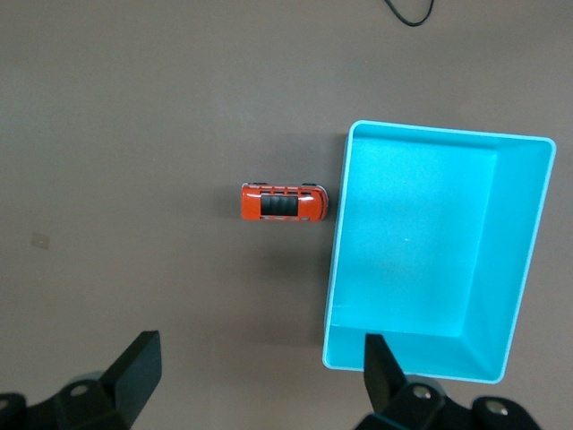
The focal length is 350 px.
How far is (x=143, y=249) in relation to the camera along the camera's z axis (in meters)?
0.54

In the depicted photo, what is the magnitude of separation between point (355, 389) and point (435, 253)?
0.26 metres

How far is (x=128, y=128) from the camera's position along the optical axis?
0.50 metres

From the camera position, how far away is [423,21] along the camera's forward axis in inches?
18.31

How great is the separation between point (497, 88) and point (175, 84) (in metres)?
0.45

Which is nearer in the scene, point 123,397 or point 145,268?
point 123,397

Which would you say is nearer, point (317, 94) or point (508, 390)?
point (317, 94)

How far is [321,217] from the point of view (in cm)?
47.7

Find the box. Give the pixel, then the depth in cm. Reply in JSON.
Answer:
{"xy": [431, 261], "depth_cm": 52.4}

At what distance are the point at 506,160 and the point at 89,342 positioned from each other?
69.3 centimetres

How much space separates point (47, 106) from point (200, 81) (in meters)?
0.23

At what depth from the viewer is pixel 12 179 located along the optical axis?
0.52 m

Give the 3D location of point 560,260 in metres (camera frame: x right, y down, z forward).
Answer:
(0.412, 0.067, 0.521)

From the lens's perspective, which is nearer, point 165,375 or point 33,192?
point 33,192

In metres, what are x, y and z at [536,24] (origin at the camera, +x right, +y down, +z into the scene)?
(0.334, -0.258, 0.463)

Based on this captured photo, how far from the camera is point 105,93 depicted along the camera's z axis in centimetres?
49.6

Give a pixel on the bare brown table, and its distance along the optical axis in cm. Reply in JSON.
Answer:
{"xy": [134, 107], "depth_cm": 49.9}

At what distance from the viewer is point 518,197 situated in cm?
43.2

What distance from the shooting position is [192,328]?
1.834 ft
